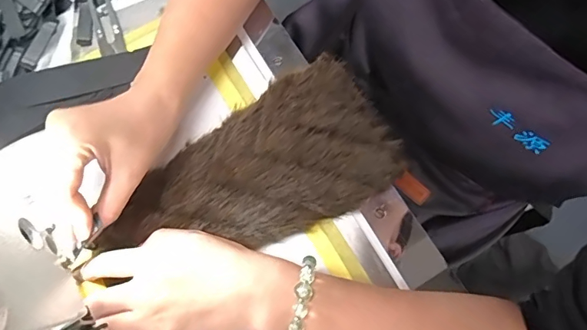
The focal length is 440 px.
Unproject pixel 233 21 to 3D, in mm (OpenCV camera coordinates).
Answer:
(-50, -121, 369)

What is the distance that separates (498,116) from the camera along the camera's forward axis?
0.889ft

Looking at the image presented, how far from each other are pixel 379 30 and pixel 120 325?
0.293m

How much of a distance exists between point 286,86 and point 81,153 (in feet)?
0.547

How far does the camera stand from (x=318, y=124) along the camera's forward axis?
352 millimetres

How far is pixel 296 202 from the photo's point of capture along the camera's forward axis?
336mm

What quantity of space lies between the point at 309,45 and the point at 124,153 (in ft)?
1.087

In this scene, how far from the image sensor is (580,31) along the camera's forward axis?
198 millimetres

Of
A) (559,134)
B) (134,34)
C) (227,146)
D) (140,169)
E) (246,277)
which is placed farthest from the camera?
(134,34)

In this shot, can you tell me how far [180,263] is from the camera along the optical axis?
30.3 centimetres

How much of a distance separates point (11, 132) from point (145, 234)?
0.145m

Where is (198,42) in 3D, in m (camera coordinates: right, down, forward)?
(-0.076, -0.098, 0.350)

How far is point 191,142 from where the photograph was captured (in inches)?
14.30

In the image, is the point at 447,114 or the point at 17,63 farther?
the point at 17,63

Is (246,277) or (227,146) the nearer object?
(246,277)

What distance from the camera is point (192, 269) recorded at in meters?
0.299

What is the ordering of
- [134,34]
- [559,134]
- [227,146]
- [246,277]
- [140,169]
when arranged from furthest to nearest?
1. [134,34]
2. [227,146]
3. [140,169]
4. [246,277]
5. [559,134]

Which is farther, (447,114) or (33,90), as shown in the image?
(33,90)

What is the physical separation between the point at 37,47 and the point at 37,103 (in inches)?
2.09

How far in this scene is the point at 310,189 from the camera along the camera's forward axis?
33.6cm

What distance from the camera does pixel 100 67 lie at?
38.6 centimetres

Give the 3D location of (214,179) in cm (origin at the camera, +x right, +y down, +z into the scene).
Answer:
(-6.3, 1.2, 34.9)

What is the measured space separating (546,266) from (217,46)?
3.788 ft
